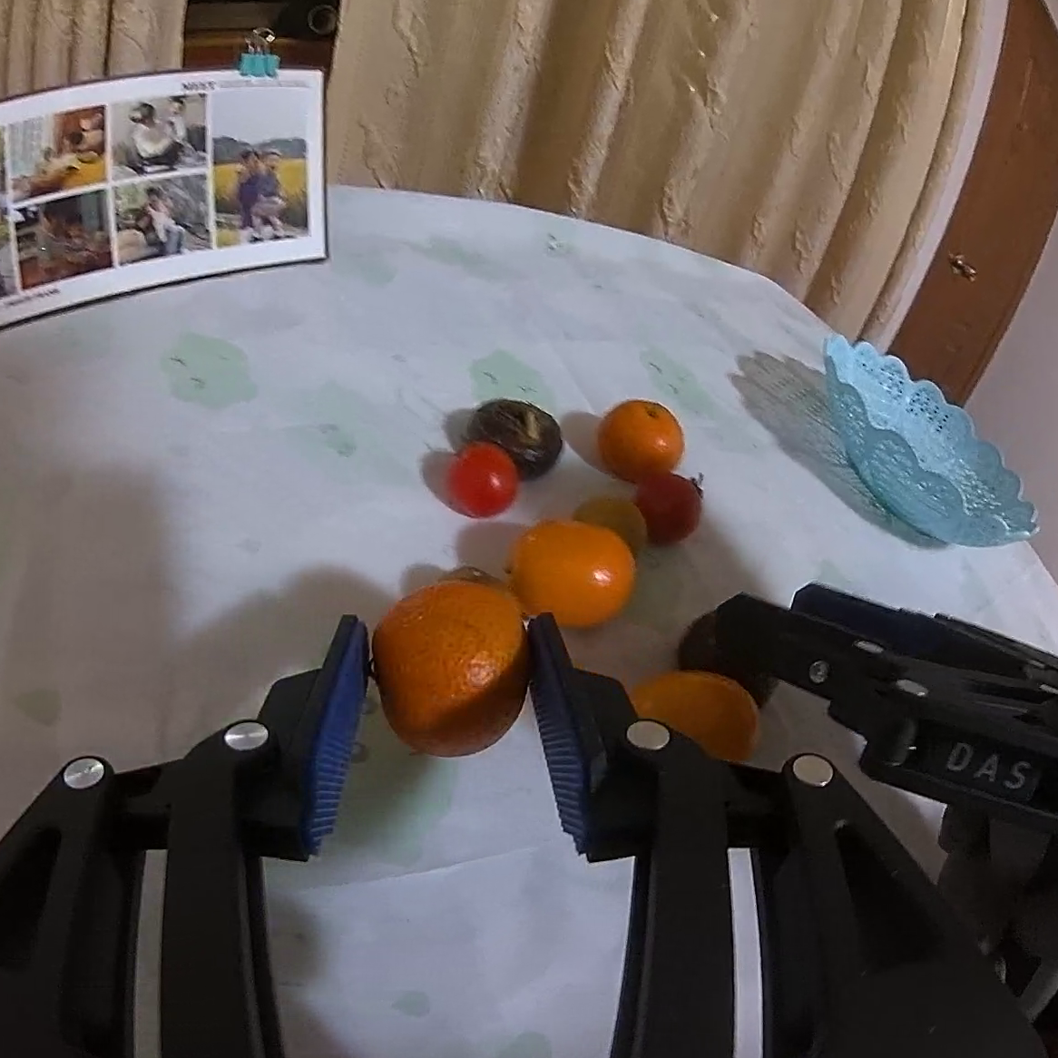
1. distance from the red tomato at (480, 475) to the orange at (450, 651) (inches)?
4.1 inches
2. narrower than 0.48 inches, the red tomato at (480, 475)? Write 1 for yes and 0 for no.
0
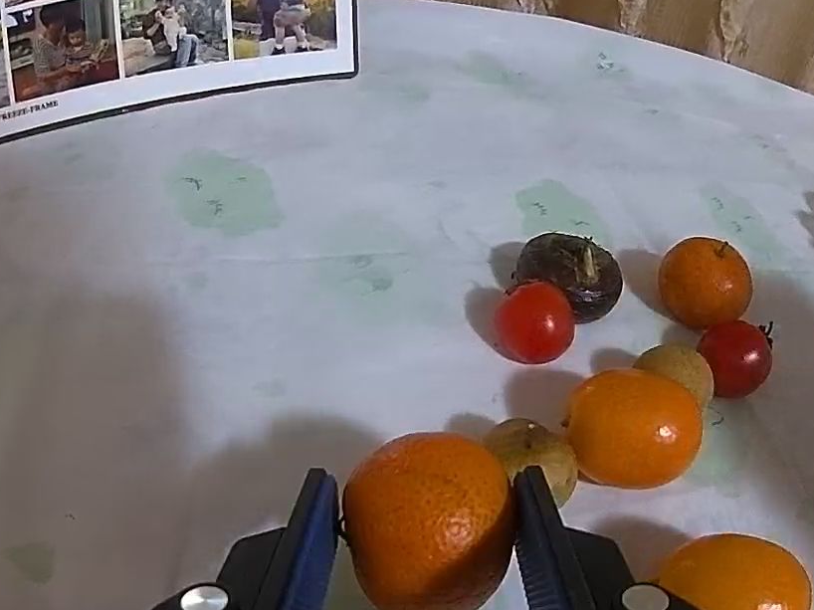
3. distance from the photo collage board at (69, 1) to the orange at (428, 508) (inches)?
12.6 inches
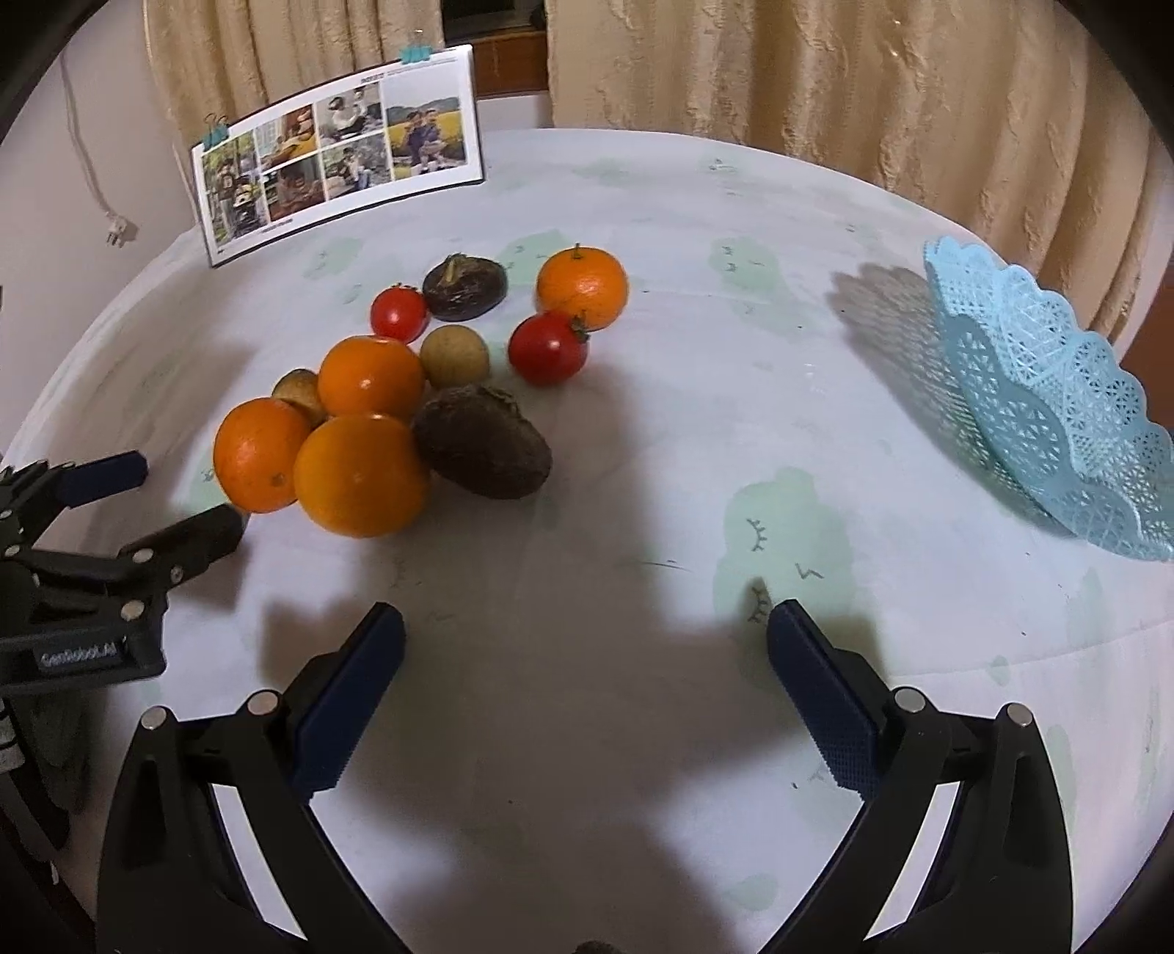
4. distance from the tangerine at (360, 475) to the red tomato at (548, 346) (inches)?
3.1 inches
